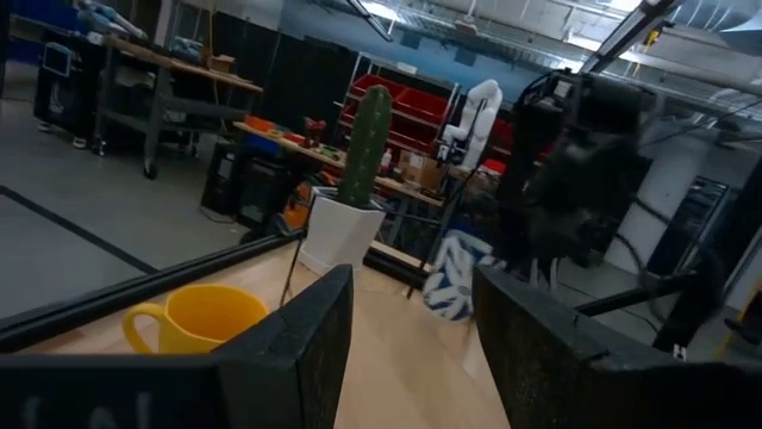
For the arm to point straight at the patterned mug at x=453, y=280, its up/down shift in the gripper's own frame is 20.2 cm down.
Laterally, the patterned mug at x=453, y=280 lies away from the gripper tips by 8.2 cm right.
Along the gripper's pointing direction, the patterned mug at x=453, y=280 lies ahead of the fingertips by 36.6 cm.
